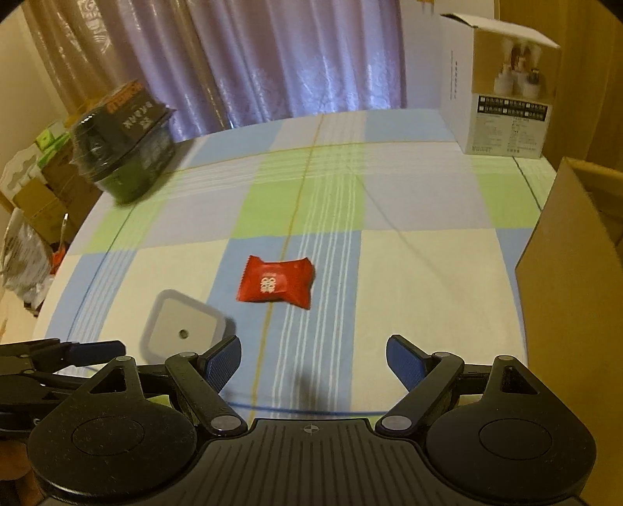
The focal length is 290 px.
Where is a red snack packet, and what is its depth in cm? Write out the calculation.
Location: (264, 281)
Edge pixels: (242, 275), (311, 284)
Size in pixels = √((311 − 242)² + (284 − 275)²) = 70 px
Real size ≈ 6.6 cm
Distance from the camera = focal length × real size / size in pixels = 290 × 6.6 / 70 = 27.3 cm
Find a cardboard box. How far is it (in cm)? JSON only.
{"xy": [500, 69], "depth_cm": 22.4}
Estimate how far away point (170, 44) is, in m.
0.879
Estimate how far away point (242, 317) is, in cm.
26.1
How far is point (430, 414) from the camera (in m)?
0.062
